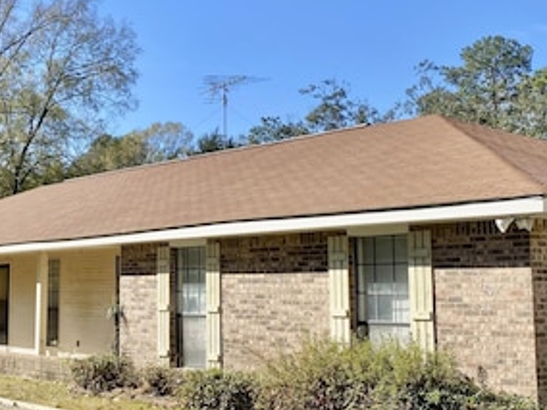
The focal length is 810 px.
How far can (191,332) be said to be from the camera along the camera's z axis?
1386 centimetres

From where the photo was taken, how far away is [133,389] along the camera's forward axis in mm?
14000

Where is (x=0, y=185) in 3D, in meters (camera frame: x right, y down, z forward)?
(-12.98, -0.90, 37.48)

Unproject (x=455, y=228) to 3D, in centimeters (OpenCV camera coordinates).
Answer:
(221, 28, 1049)

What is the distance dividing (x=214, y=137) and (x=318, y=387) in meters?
39.6

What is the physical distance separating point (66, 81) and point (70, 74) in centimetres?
42

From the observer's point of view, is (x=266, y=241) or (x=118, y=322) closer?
(x=266, y=241)

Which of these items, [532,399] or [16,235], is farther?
[16,235]

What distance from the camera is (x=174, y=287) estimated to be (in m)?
14.2

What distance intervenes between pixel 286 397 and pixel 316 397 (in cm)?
59

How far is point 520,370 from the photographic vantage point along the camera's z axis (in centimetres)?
974

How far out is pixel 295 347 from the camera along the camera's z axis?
39.6 feet

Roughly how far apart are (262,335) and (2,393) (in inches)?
203

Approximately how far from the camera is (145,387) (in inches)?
542

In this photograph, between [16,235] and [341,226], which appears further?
[16,235]

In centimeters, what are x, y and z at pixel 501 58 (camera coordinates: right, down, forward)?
(1276, -835, 4823)

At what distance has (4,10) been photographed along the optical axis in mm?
37734

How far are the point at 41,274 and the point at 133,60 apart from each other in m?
23.5

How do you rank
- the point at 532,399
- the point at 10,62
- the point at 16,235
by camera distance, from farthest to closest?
the point at 10,62, the point at 16,235, the point at 532,399

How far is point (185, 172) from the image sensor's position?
19.0 meters

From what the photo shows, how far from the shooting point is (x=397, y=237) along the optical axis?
1116 centimetres

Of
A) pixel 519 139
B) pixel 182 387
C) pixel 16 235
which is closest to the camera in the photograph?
pixel 182 387

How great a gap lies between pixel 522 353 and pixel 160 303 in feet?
21.4
